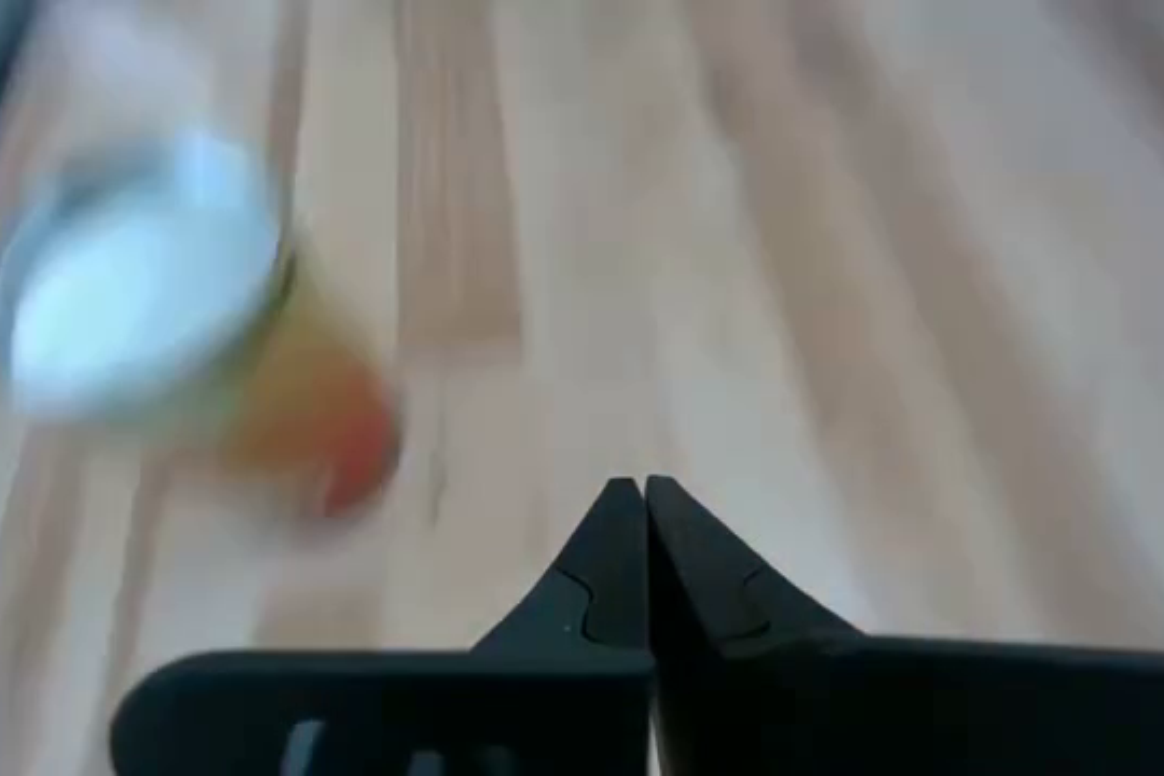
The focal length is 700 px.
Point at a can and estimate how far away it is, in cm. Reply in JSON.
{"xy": [169, 335], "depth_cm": 13.3}
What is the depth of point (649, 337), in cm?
23.8
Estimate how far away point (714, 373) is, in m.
0.23
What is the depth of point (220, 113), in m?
0.31
